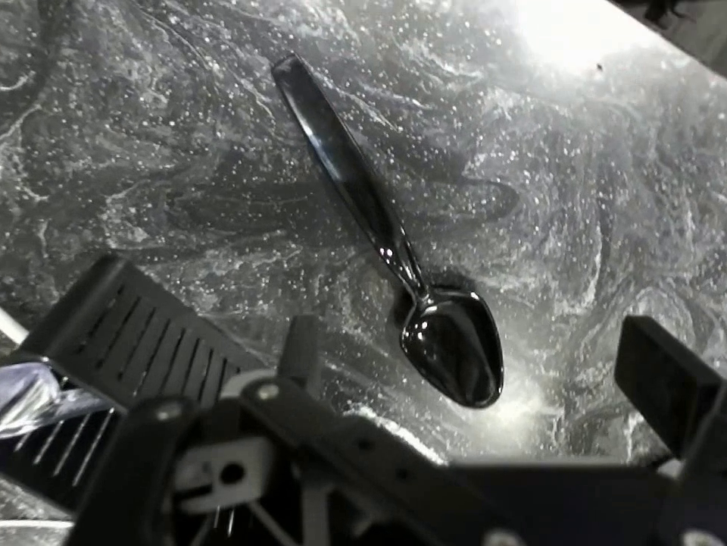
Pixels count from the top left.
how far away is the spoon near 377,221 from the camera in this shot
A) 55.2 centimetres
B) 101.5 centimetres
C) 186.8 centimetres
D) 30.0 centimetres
D)
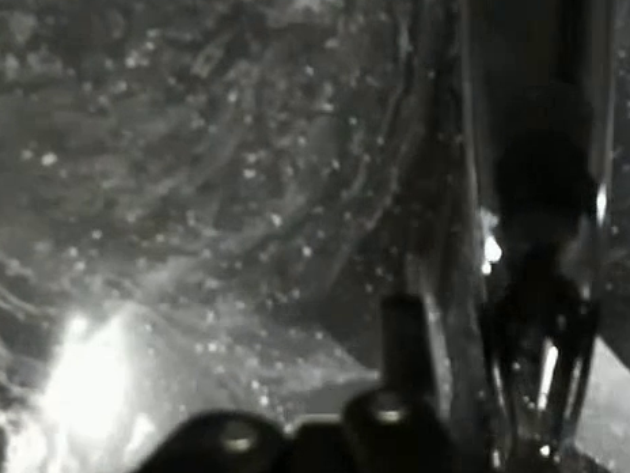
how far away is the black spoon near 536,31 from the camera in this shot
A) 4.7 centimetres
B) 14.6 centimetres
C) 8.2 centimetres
B)
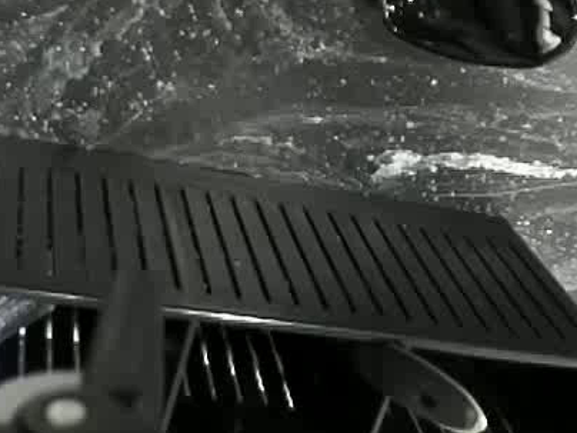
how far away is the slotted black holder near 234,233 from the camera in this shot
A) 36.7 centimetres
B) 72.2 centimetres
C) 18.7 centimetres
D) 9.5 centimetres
A)
